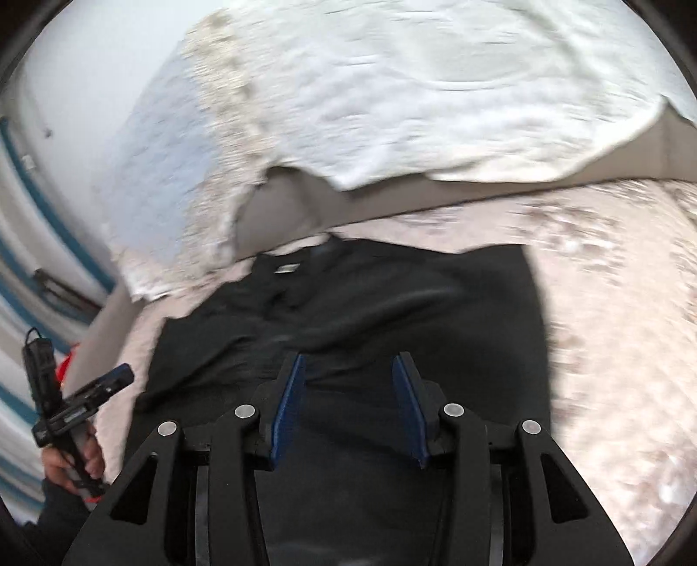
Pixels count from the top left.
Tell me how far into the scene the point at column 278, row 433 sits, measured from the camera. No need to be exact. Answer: That's 0.07 meters.
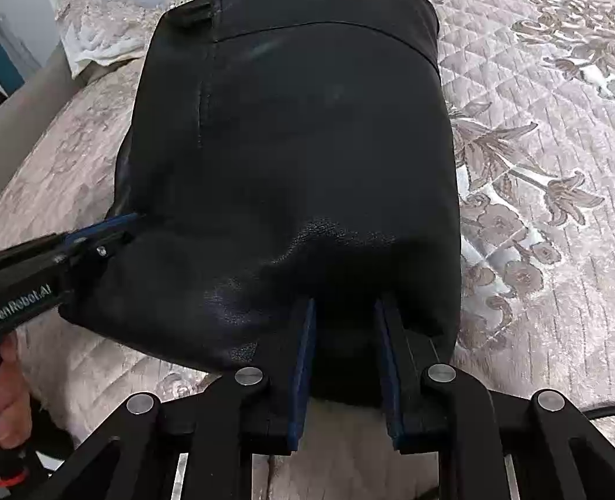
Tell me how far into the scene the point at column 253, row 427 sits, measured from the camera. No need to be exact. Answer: That's 0.07 meters.
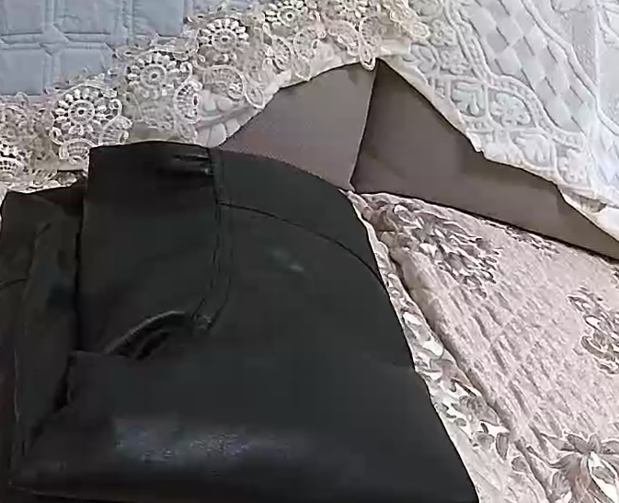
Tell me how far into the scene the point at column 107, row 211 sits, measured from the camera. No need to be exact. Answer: That's 0.29 meters.
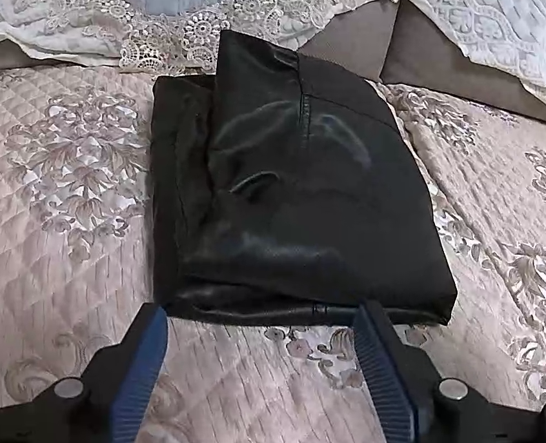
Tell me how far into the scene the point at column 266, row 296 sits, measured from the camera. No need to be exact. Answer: That's 0.25 meters.
